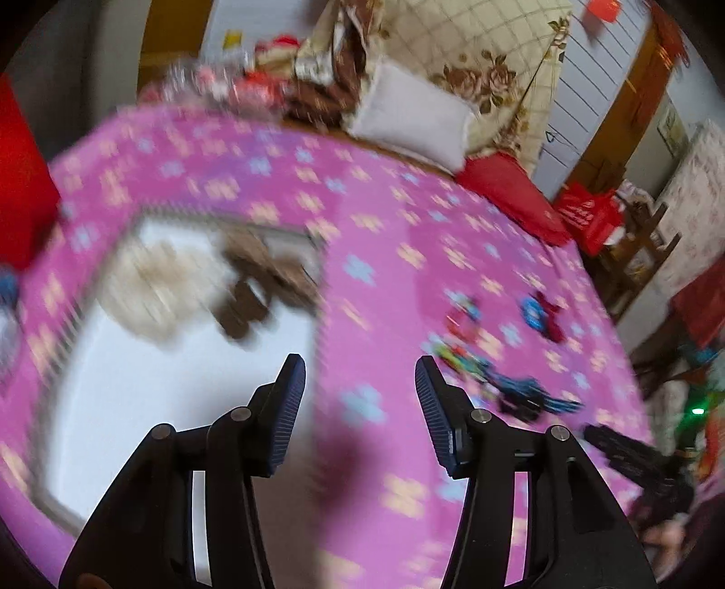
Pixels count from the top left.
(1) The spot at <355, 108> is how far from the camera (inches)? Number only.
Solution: 29.2
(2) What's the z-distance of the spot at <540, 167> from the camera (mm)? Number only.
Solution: 1041
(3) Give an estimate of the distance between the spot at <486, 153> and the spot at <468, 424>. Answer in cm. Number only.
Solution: 111.1
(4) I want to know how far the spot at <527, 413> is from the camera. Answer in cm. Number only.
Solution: 26.5
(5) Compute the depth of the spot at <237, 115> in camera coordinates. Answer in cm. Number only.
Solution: 59.8
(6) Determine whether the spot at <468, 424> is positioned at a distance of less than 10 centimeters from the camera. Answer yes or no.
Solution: yes
